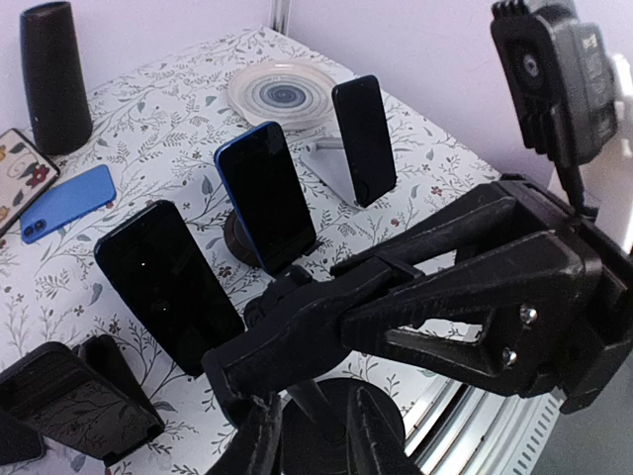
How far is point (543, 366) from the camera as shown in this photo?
0.101 m

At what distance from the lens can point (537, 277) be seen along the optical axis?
8.3 cm

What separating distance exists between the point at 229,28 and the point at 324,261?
0.591 meters

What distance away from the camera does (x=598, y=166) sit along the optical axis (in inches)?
3.27

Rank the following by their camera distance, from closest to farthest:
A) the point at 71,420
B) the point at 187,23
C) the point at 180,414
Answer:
the point at 71,420
the point at 180,414
the point at 187,23

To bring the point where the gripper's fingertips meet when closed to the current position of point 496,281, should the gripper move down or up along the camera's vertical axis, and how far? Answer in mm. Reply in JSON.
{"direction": "up", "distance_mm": 37}

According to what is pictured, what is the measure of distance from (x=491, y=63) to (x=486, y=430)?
53.4cm

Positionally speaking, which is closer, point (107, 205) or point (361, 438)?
point (361, 438)

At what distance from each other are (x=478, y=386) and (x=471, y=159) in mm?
491

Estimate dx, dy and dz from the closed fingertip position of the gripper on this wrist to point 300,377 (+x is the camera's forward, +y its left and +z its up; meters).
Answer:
(0.016, 0.005, 0.002)

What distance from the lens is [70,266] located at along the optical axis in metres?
0.322

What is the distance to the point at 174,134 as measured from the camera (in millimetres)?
456

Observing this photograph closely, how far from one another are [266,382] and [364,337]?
0.036 metres

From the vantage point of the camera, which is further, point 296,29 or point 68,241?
point 296,29

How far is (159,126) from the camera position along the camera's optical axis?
0.461 meters

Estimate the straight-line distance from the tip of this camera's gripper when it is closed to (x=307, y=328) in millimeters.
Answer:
24

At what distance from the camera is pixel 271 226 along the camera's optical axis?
1.055 ft

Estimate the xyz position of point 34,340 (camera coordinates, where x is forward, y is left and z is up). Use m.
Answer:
(0.268, 0.304, -0.118)

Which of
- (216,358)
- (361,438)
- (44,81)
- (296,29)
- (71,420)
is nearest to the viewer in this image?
(361,438)

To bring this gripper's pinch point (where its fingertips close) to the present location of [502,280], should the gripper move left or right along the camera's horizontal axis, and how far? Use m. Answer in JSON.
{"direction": "right", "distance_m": 0.056}

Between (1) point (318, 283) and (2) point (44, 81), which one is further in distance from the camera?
(2) point (44, 81)

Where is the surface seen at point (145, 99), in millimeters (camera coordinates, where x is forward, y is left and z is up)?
(494, 284, 226)

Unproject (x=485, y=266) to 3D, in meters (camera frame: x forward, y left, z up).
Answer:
(0.096, -0.053, -0.011)

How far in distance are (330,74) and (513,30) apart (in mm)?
573

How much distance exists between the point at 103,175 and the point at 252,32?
1.613 ft

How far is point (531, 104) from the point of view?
85 mm

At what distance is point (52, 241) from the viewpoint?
33.4 centimetres
